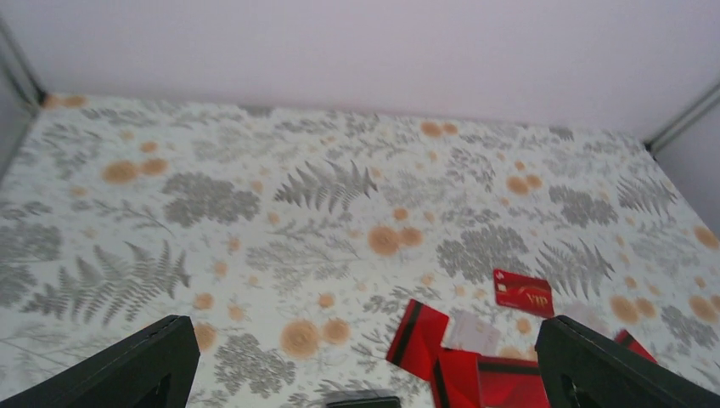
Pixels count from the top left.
Say whether the pale pink VIP card at <473, 335> is less than 50 cm from the pincer tips. Answer yes or no.
Yes.

